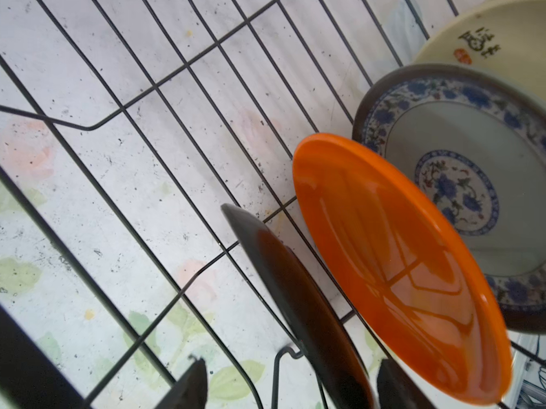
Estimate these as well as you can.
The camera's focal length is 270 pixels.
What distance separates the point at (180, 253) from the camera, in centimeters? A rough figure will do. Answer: Looks like 23 cm.
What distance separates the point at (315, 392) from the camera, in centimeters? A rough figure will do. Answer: Looks like 24 cm.
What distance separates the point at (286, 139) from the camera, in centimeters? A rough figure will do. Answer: Looks like 23 cm.
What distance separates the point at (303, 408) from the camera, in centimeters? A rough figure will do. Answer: Looks like 24 cm.
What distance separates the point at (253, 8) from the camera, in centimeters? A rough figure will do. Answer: Looks like 22 cm.
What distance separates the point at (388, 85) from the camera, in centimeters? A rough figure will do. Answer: Looks like 15 cm.
